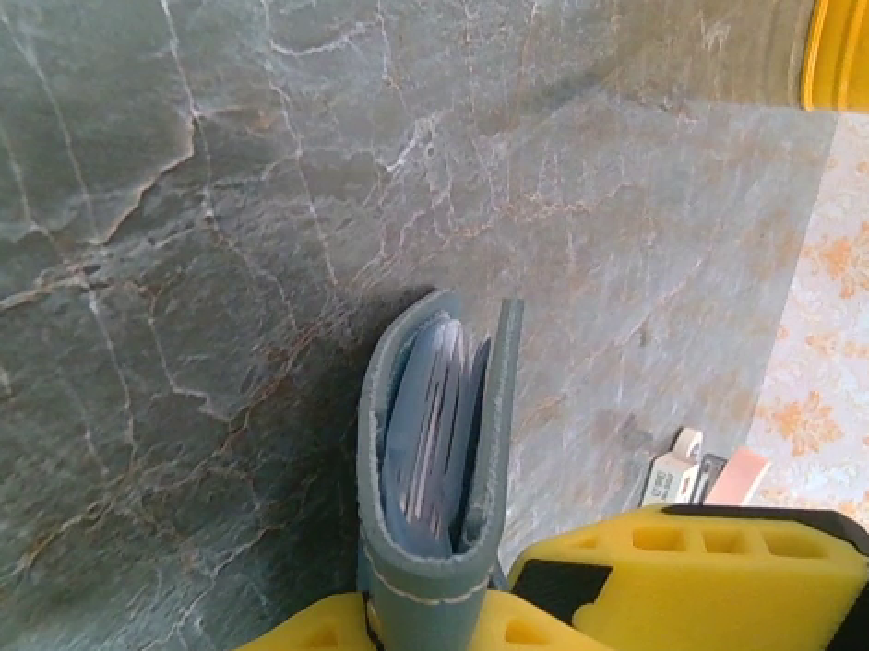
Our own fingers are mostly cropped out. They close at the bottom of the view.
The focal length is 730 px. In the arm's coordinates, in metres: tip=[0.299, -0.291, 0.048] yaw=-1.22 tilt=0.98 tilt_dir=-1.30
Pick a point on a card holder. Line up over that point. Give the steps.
Card holder: pixel (430, 425)
Going straight down, the gripper lands at: (230, 537)
Offset right in the picture ~ 0.016 m
Offset up in the picture ~ 0.021 m
Picture right, in the arm's axes = (cos(yaw), sin(yaw)) = (cos(-1.22), sin(-1.22)) = (0.344, -0.939)
Picture up, in the arm's axes = (-sin(yaw), cos(yaw)) = (0.939, 0.344)
Move = offset right * picture right + offset up * picture up = 0.016 * (0.344, -0.939) + 0.021 * (0.939, 0.344) = (0.025, -0.008) m
Target = tip + move = (0.299, -0.291) + (0.025, -0.008) = (0.324, -0.299) m
Length of the move = sqrt(0.025**2 + (-0.008)**2) = 0.026 m
Lined up before moving (within 0.02 m)? 0.026 >= 0.02, so no
